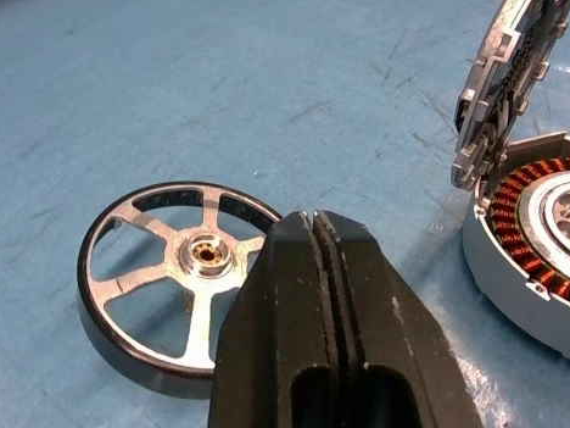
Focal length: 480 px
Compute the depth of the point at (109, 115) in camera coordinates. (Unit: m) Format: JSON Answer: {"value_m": 0.273}
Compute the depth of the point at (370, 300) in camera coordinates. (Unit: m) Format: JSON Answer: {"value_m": 0.072}
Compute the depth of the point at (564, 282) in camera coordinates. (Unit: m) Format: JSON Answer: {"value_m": 0.164}
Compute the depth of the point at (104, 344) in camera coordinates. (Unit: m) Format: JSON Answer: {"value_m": 0.149}
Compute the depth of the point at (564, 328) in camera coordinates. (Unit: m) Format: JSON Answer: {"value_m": 0.162}
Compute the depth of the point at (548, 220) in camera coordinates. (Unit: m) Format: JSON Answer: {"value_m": 0.179}
